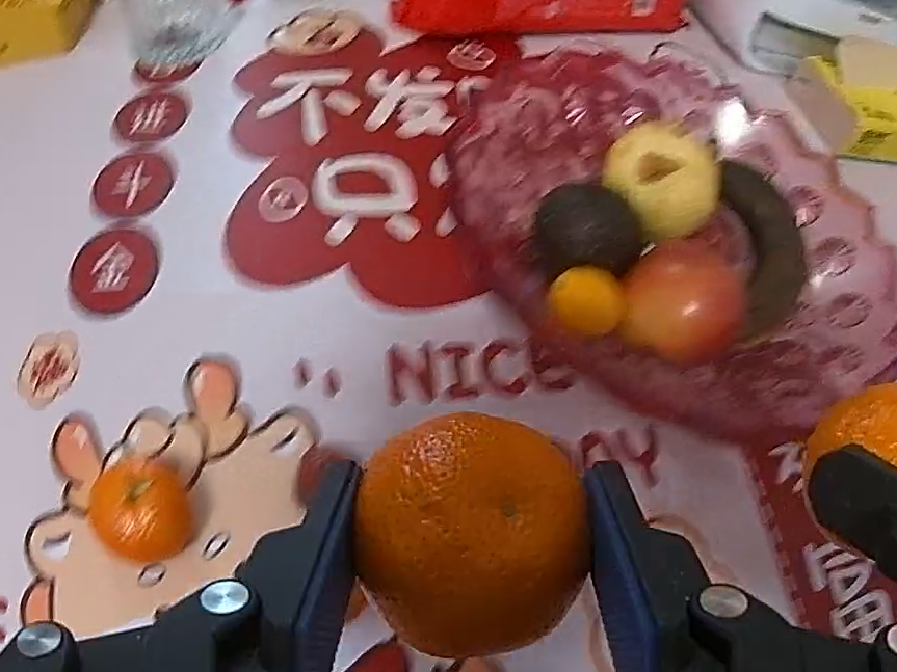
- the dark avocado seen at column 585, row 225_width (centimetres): 5
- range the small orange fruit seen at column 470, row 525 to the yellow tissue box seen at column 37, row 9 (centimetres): 53
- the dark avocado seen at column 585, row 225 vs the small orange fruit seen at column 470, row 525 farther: dark avocado
